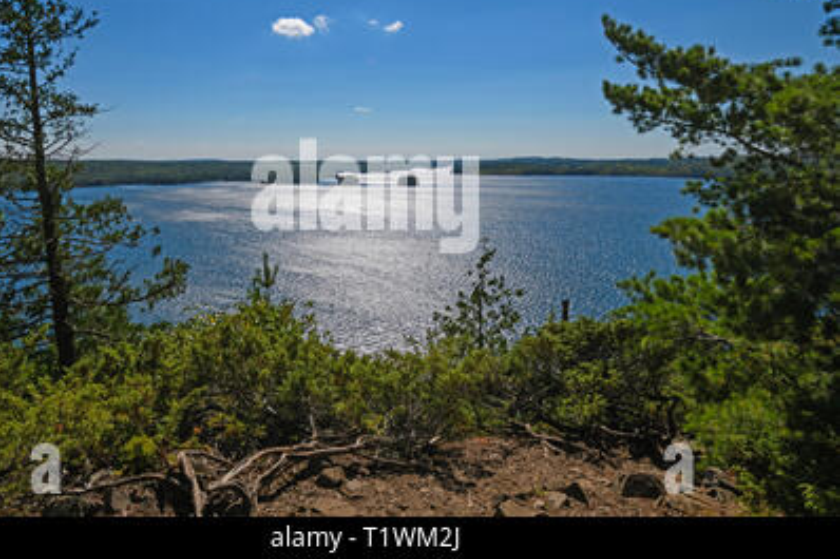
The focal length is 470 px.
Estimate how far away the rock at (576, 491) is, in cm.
523.0
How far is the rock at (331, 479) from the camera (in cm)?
532.4
